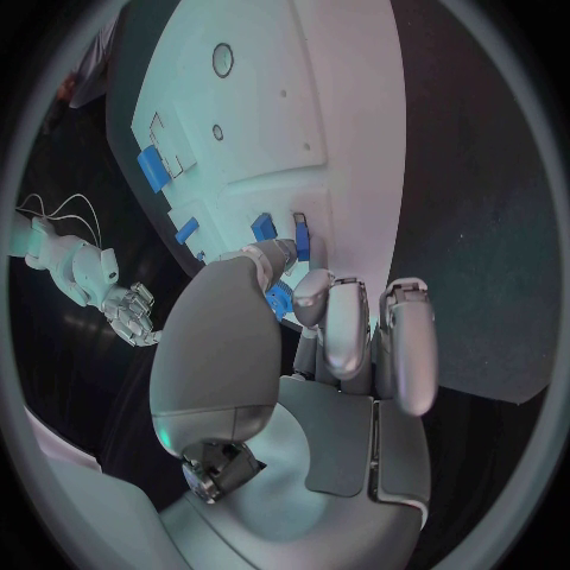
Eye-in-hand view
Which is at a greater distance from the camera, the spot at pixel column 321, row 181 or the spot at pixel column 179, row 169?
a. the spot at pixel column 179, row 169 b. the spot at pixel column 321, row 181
a
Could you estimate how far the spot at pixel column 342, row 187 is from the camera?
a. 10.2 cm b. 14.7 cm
a
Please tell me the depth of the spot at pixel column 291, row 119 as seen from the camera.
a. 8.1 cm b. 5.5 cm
a
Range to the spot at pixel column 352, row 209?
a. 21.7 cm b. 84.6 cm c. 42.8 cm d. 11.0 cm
d
